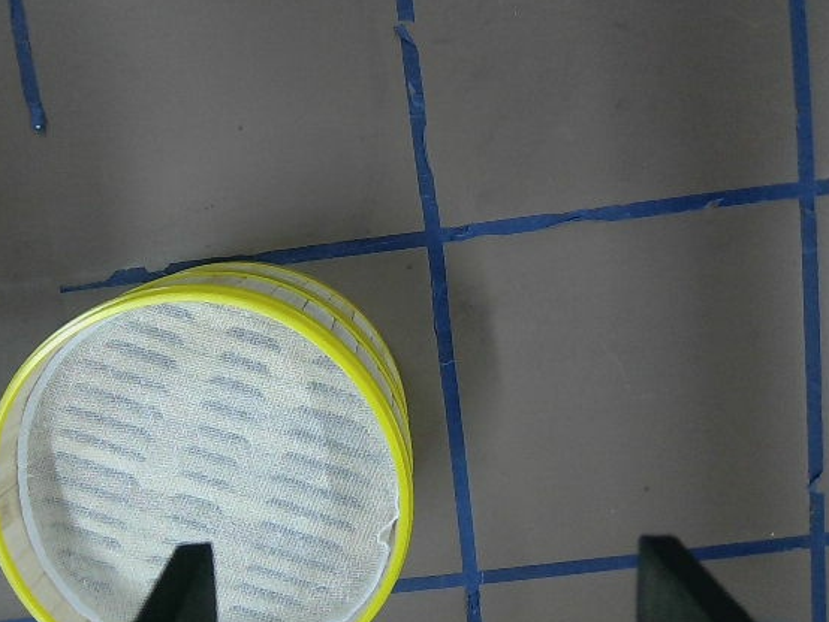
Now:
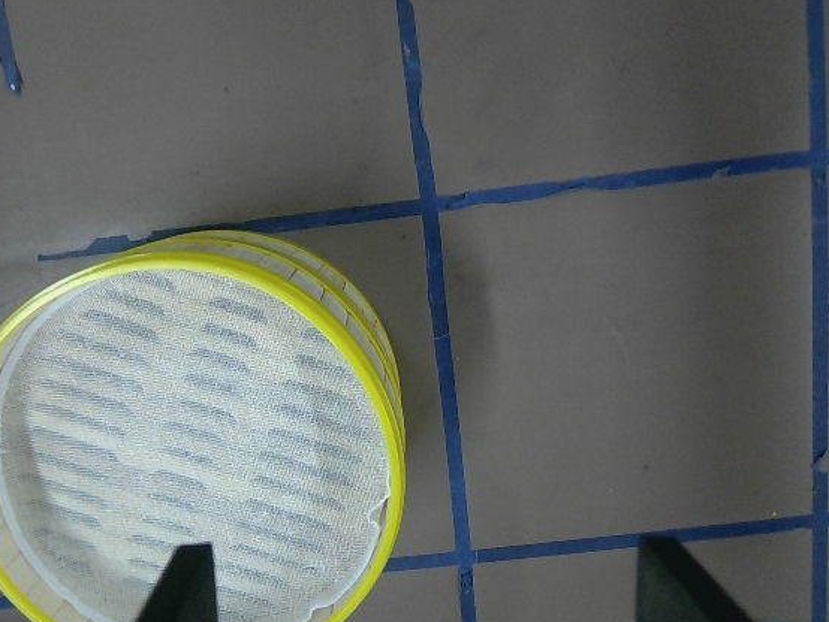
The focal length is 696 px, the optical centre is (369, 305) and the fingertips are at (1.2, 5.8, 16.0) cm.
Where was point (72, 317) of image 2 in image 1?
[96, 347]
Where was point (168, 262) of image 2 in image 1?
[186, 294]
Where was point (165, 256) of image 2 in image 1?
[183, 289]
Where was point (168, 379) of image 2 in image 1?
[186, 405]
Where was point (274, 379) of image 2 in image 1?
[287, 404]
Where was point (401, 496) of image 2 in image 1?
[409, 517]
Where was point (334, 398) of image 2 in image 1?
[345, 423]
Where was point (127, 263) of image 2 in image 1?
[148, 296]
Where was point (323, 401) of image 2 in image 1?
[334, 426]
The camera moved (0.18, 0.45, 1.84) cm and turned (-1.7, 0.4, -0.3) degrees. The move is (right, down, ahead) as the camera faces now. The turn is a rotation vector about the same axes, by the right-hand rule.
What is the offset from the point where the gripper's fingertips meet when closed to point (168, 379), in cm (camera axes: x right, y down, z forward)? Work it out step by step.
Match in image 1: (186, 405)
Lens distortion: small
Corrected for the turn = (186, 405) rotated by (1.7, -0.4, 0.3) degrees = (181, 383)
Parallax in x = 181 − 168 = 13 px
Pixels from centre = 181 − 369 = -188 px
Depth = (focal length × move right − pixels from centre × move ahead) ÷ parallax = (696 × 0.18 − (-188) × 1.84) ÷ 13 = (125.28 − (-345.92)) ÷ 13 = 471.2 ÷ 13 = 36.2 cm
Right of the camera = (x − centre x) × depth ÷ focal length = (168 − 369) × 36.2 ÷ 696 = -10.5 cm
Down from the camera = (y − centre y) × depth ÷ focal length = (379 − 305) × 36.2 ÷ 696 = 3.8 cm
Offset = (right, down, depth) − fingertips = (-10.5, 3.8, 36.2) − (1.2, 5.8, 16.0) = (-11.7, -2.0, 20.2) cm
Would closing now pinch that exact spot? no
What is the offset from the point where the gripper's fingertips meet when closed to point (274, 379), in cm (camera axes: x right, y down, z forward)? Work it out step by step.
Match in image 1: (287, 404)
Lens distortion: small
Corrected for the turn = (287, 404) rotated by (1.7, -0.4, 0.3) degrees = (282, 383)
Parallax in x = 282 − 274 = 8 px, too small to triangulate
Depth by eye ≈ 35.9 cm
Right of the camera = (x − centre x) × depth ÷ focal length = (274 − 369) × 35.9 ÷ 696 = -4.9 cm
Down from the camera = (y − centre y) × depth ÷ focal length = (379 − 305) × 35.9 ÷ 696 = 3.8 cm
Offset = (right, down, depth) − fingertips = (-4.9, 3.8, 35.9) − (1.2, 5.8, 16.0) = (-6.1, -2.0, 19.9) cm
Would closing now pinch that exact spot? no
